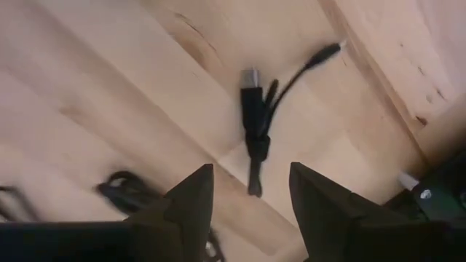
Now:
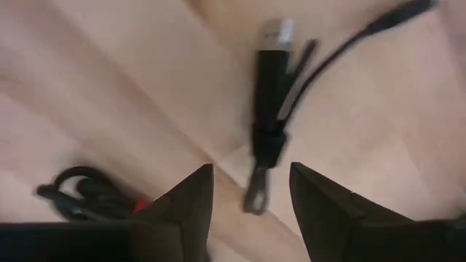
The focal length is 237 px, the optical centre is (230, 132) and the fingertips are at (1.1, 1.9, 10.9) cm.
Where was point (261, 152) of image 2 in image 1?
[254, 151]
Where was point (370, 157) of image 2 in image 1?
[327, 149]
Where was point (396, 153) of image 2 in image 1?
[344, 145]
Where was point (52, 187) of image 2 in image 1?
[105, 185]
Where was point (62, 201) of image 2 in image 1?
[114, 194]
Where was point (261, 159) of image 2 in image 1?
[254, 156]
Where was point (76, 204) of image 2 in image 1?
[122, 197]
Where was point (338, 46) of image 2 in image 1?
[290, 80]
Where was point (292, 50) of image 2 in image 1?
[261, 86]
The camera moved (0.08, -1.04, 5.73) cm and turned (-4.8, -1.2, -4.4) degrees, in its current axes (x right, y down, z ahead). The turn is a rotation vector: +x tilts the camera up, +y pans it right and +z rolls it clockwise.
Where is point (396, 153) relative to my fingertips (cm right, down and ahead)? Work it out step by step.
In image 1: (344, 145)
Lens distortion: small
With the camera's turn undone = (344, 145) rotated by (4.8, 1.2, 4.4) degrees = (349, 134)
Parallax in x = 349 - 396 = -47 px
Pixels from centre = 349 - 230 = 119 px
Depth = (focal length * move right - pixels from centre * move ahead) / parallax = (237 * 0.08 - 119 * 5.73) / (-47) = (18.96 - 681.87) / (-47) = -662.91 / (-47) = 14.1 cm
Right of the camera = (x - centre x) * depth / focal length = (396 - 230) * 14.1 / 237 = 9.9 cm
Down from the camera = (y - centre y) * depth / focal length = (153 - 132) * 14.1 / 237 = 1.2 cm
From the fingertips = (right, down, depth) - fingertips = (9.9, 1.2, 14.1) - (1.1, 1.9, 10.9) = (8.8, -0.7, 3.2) cm
Between the fingers? no
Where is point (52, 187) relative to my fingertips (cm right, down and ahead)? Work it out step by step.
In image 1: (105, 185)
Lens distortion: small
With the camera's turn undone = (105, 185) rotated by (4.8, 1.2, 4.4) degrees = (110, 155)
Parallax in x = 110 - 52 = 58 px
Pixels from centre = 110 - 230 = -120 px
Depth = (focal length * move right - pixels from centre * move ahead) / parallax = (237 * 0.08 - (-120) * 5.73) / 58 = (18.96 - (-687.6)) / 58 = 706.56 / 58 = 12.2 cm
Right of the camera ≈ -9.3 cm
Down from the camera ≈ 2.9 cm
From the fingertips = (right, down, depth) - fingertips = (-9.3, 2.9, 12.2) - (1.1, 1.9, 10.9) = (-10.4, 1.0, 1.3) cm
Between the fingers? no
